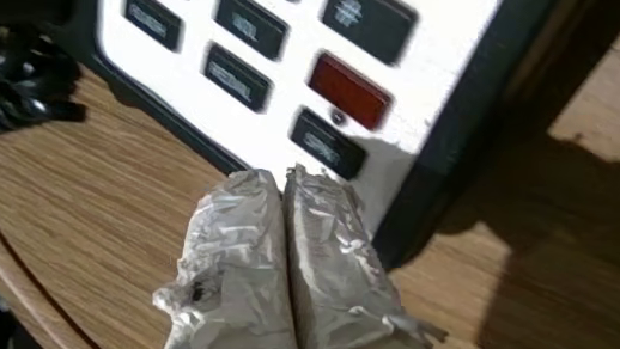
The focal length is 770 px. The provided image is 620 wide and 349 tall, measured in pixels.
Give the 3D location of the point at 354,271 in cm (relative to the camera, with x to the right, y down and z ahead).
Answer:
(0.6, 1.3, 10.2)

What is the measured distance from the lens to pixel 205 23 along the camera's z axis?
0.143m

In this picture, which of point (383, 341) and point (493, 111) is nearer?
point (383, 341)

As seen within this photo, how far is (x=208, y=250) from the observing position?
102 millimetres

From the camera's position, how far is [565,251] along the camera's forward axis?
158 millimetres

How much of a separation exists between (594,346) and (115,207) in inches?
5.38

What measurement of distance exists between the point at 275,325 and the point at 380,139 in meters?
0.051

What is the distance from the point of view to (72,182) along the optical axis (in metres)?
0.237

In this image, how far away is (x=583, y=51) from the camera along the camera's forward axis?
14.3cm

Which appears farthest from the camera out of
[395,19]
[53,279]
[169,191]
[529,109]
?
[53,279]

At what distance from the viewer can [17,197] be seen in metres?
0.257

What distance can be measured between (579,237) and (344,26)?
0.217 ft

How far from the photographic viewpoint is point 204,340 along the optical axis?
0.289ft

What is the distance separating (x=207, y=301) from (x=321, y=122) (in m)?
0.053

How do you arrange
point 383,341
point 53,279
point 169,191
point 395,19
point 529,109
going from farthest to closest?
point 53,279 > point 169,191 > point 529,109 > point 395,19 > point 383,341

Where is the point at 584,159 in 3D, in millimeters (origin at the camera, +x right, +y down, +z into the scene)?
(50, -2, 150)

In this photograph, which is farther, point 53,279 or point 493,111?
point 53,279

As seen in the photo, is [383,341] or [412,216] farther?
[412,216]

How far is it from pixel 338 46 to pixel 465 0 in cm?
2.3

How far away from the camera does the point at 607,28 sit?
0.139 m

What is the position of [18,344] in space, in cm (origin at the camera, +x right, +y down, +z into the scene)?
(-22.4, 13.1, 55.8)

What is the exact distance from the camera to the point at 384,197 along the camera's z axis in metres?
0.138
